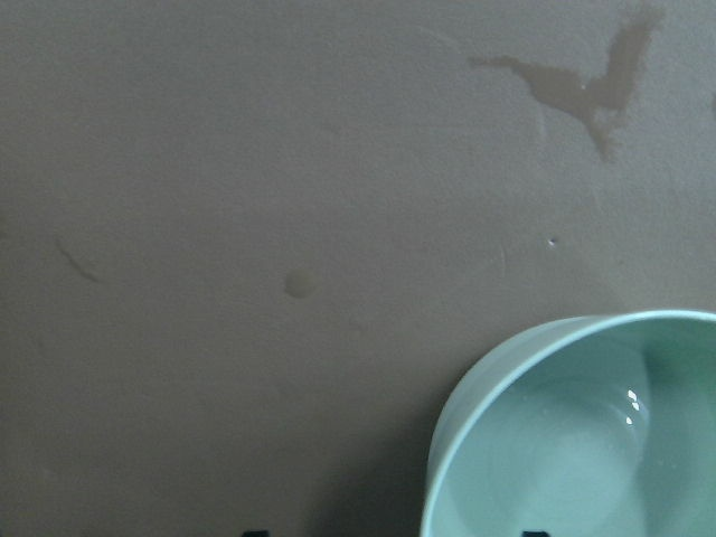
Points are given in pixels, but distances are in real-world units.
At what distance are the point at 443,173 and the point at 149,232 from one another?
9.1 cm

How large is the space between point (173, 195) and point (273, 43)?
2.13 inches

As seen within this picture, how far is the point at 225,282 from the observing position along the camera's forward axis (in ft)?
0.53

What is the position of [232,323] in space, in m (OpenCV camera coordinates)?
(-0.039, 0.016, 0.162)

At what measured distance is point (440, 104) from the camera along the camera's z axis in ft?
0.52

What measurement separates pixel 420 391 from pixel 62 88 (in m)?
0.14

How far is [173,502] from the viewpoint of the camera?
16.7 cm

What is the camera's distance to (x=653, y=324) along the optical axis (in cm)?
16.5

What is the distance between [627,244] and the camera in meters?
0.17

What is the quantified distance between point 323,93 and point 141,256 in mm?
74

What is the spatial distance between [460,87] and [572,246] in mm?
61

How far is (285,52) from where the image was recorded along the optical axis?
0.506 ft

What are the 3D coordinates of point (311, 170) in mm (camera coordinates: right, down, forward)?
(-14, -31, 159)

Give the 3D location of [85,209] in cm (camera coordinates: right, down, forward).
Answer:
(-8.2, -1.8, 15.5)

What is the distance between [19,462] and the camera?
162 mm

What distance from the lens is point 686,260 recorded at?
17.0 cm

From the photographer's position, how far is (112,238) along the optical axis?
0.515 ft

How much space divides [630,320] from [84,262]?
0.17 metres
